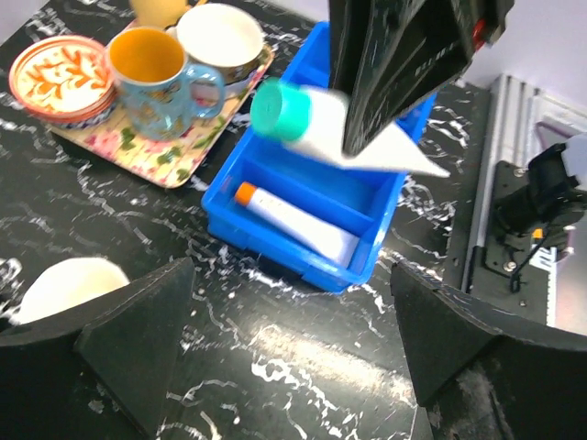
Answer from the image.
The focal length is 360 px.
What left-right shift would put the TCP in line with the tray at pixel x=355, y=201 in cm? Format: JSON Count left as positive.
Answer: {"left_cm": -8.6}
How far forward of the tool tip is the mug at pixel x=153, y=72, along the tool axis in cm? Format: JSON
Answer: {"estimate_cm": 36.7}
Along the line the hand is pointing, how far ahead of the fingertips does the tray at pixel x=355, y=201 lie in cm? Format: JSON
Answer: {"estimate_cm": 27.2}
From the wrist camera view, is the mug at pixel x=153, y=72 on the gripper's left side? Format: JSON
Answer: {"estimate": true}
